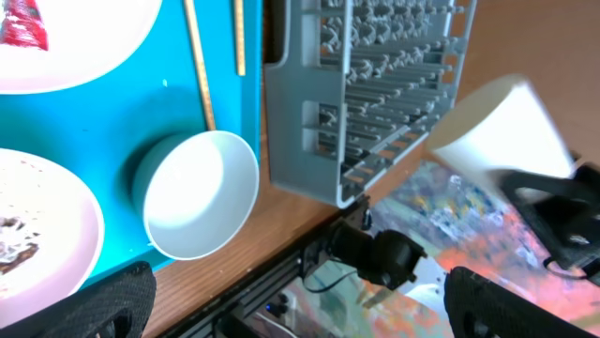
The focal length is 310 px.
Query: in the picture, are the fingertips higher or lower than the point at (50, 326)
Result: In the picture, the fingertips appear higher than the point at (50, 326).
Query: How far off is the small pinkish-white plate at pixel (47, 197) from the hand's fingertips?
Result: Distance is 7.7 inches.
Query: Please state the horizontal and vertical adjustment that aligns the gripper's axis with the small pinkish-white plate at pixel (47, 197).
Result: Move the gripper 6.5 inches to the left and 1.2 inches down.
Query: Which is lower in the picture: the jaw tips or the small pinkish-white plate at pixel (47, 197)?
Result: The jaw tips are lower in the picture.
